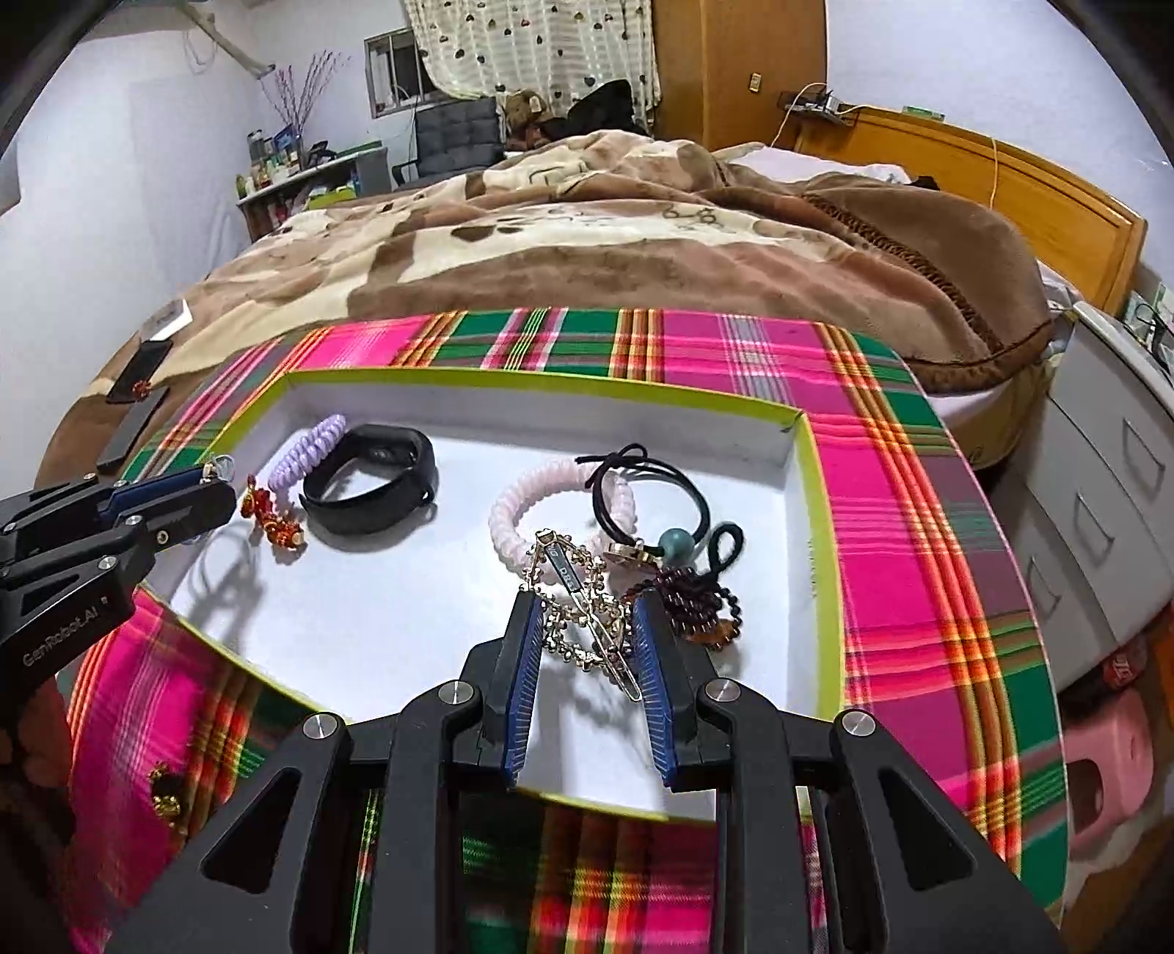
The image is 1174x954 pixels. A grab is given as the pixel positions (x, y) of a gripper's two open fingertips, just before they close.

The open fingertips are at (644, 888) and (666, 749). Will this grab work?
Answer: Yes

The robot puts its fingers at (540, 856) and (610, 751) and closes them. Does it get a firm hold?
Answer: Yes

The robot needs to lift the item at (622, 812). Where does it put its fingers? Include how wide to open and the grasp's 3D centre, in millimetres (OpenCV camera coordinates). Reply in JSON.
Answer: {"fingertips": [[609, 856], [629, 771]], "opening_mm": 25, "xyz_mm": [9, 85, 97]}

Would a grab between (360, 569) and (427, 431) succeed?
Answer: Yes

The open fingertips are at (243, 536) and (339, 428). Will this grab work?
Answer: Yes

